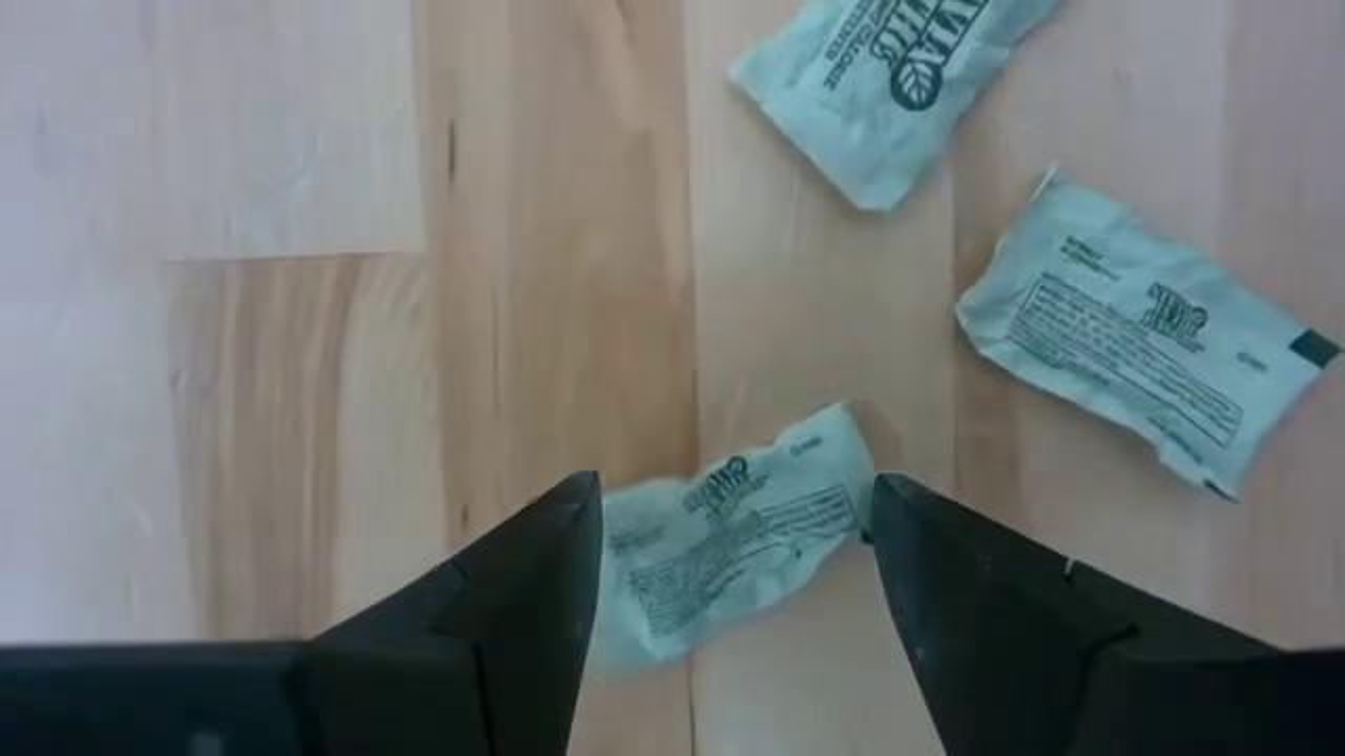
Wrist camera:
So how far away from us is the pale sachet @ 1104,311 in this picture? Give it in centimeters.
Roughly 11.4 centimeters.

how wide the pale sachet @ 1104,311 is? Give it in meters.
Roughly 0.030 meters.

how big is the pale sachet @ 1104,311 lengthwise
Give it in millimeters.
Roughly 58 millimeters.

